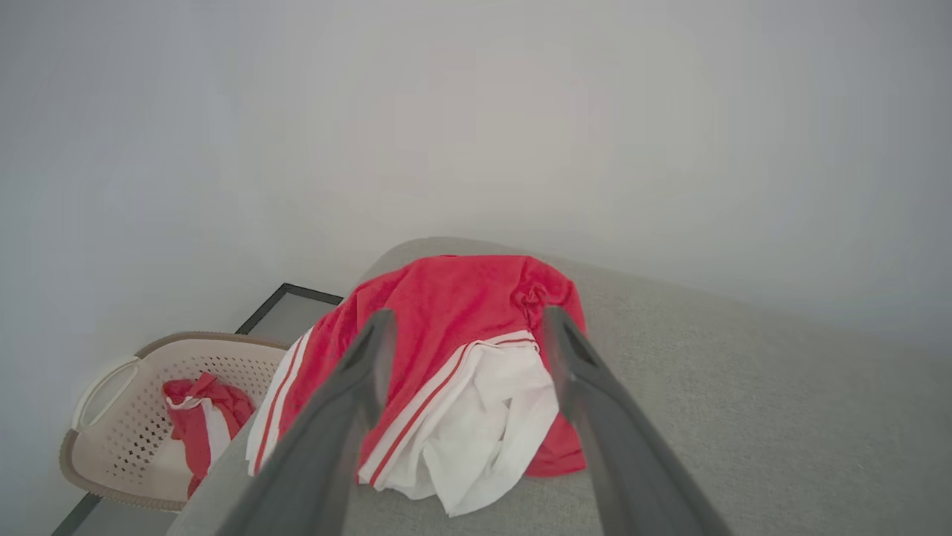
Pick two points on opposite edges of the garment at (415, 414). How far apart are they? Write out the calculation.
Physical size ~ 18.8 cm
Endpoints: (415, 261), (415, 498)
Size in the image = 498 - 261 = 237 px
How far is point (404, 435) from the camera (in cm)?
24.2
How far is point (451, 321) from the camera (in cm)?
30.1
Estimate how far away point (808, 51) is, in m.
0.361
